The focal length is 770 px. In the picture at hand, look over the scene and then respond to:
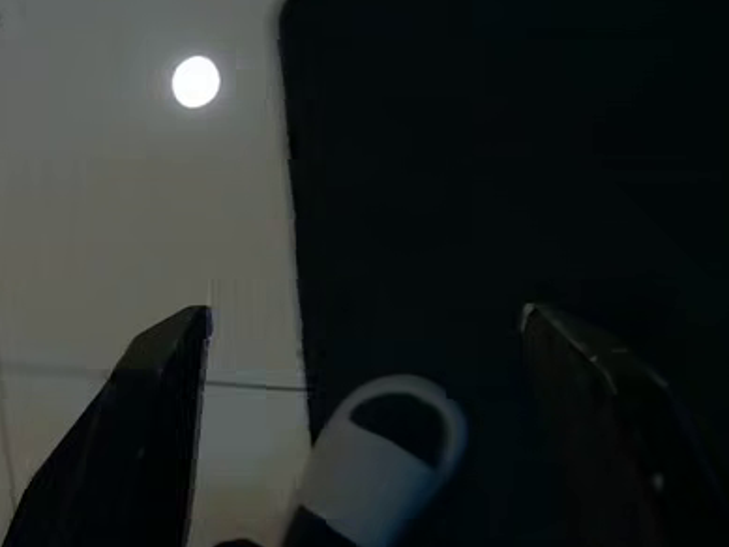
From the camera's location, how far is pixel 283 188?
2.067ft

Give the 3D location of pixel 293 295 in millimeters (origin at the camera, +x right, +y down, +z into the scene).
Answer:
(-61, 18, 639)

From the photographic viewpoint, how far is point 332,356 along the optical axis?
25.01 inches

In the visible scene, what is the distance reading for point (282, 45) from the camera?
619 millimetres

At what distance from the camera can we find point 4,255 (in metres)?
0.781

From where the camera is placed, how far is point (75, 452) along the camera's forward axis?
0.259 feet

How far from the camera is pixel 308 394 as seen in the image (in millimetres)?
649

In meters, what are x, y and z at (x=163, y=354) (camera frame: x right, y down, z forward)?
(-0.025, 0.010, 0.094)

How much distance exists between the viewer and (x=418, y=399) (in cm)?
59.7

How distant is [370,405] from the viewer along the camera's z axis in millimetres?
610

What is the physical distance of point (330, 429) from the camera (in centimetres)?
61.9
